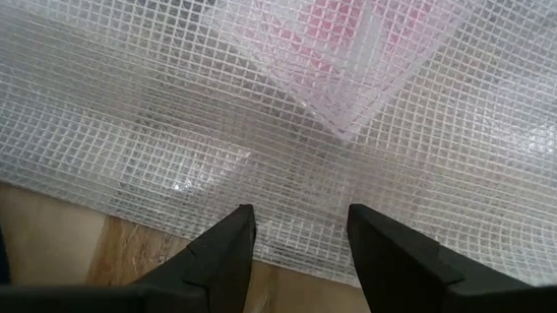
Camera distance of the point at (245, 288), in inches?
4 in
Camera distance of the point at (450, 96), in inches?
5 in
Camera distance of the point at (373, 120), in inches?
5 in
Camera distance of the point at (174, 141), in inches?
4 in
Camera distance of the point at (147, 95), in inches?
5 in
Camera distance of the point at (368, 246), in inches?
3 in
